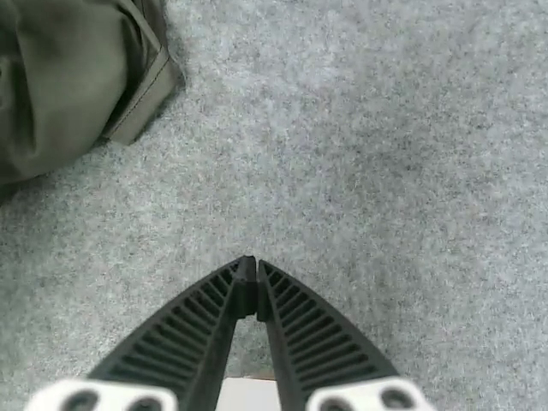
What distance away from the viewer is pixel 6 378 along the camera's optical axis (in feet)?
0.800

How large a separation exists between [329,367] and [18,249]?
9.58 inches

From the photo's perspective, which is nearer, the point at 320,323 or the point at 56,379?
the point at 320,323

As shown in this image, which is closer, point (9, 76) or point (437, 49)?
point (9, 76)

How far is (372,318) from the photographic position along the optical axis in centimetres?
25.0

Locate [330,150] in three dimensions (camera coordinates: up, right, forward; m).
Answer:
(0.037, 0.032, 0.255)

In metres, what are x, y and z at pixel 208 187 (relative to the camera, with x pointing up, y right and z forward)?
(0.012, -0.048, 0.252)

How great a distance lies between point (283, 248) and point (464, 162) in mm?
133

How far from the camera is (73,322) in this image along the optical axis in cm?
24.7

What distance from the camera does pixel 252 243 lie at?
0.251 m

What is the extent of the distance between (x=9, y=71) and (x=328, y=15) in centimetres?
19.7

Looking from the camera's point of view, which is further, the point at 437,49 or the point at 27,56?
the point at 437,49

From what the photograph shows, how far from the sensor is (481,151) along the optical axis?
258 mm

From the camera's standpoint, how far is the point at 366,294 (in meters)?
0.251

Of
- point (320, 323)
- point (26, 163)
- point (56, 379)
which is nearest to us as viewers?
point (320, 323)

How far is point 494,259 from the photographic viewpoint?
254mm

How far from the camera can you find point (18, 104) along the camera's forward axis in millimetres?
213

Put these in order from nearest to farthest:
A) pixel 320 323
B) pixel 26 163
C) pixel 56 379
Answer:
pixel 320 323 → pixel 26 163 → pixel 56 379

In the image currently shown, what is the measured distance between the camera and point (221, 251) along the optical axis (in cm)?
25.0

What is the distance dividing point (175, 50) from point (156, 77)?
0.032 metres

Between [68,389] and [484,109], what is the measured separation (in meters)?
0.275

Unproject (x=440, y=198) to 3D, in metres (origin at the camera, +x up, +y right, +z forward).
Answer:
(0.005, 0.104, 0.255)

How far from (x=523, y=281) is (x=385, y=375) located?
0.721ft
